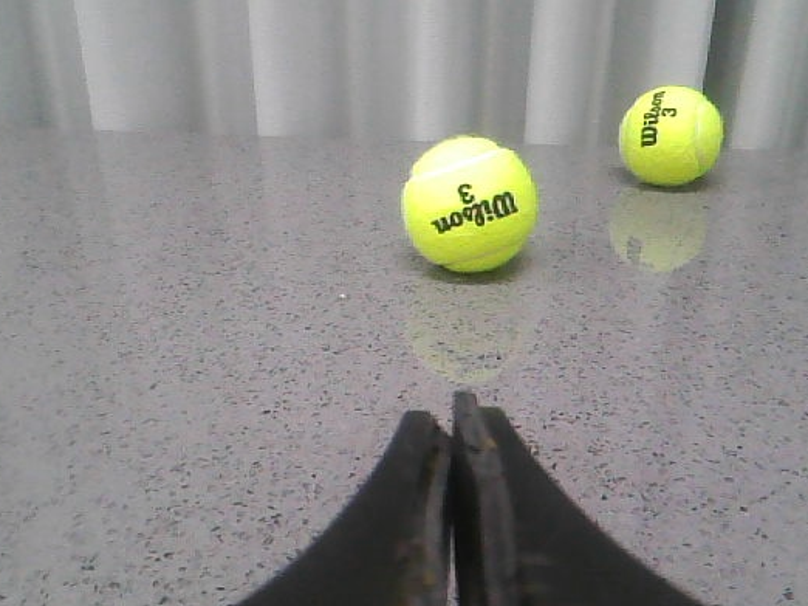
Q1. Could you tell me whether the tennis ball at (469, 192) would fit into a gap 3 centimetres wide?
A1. nope

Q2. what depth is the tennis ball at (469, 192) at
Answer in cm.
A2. 35.9 centimetres

